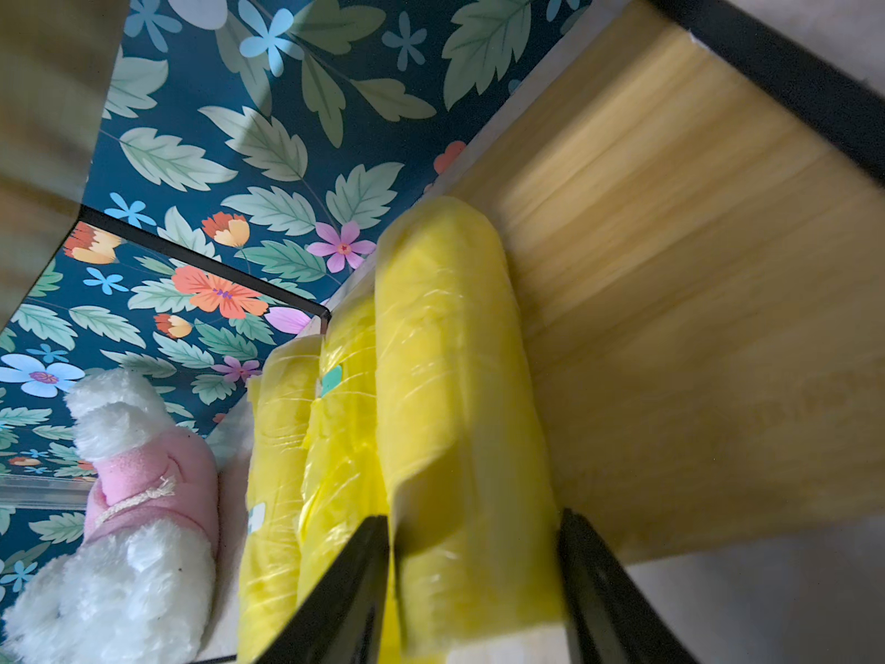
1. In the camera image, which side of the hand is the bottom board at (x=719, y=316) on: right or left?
right
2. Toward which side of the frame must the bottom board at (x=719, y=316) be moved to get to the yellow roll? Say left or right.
left
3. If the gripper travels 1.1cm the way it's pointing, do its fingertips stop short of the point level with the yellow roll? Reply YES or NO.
YES
